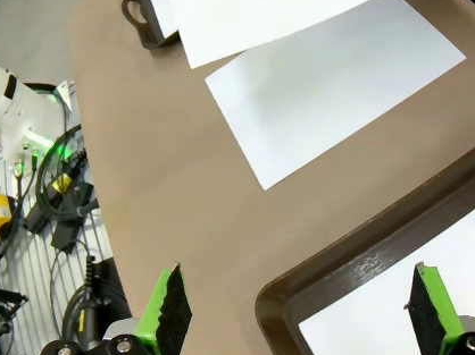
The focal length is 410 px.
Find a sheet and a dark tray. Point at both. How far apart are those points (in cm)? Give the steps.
Sheet: at (300, 92), depth ≈ 52.2 cm
Dark tray: at (455, 192), depth ≈ 40.5 cm
Gap in the image plane ≈ 19.9 cm
Depth gap = 52.2 − 40.5 = 11.7 cm
Distance = √(gap in the image plane² + depth gap²) = √(19.9² + 11.7²) = 23.1 cm
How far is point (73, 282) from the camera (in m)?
0.683
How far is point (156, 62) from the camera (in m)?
0.636
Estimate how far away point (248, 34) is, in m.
0.355
